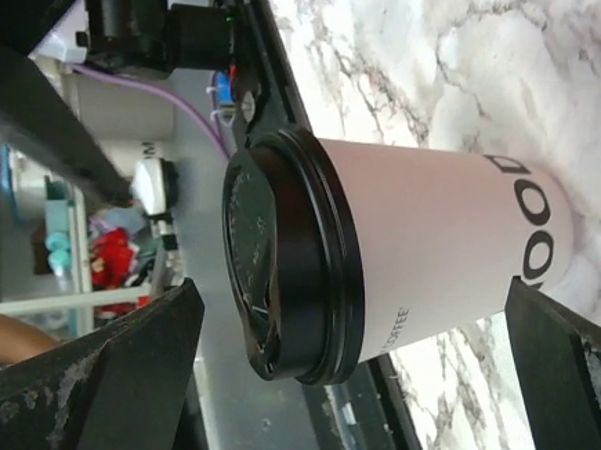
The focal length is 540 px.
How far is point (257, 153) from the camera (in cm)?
17.3
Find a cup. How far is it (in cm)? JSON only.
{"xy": [368, 249], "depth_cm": 15.7}
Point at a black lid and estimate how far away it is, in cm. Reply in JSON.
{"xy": [289, 225], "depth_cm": 15.5}
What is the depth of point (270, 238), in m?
0.17
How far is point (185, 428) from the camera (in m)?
1.04
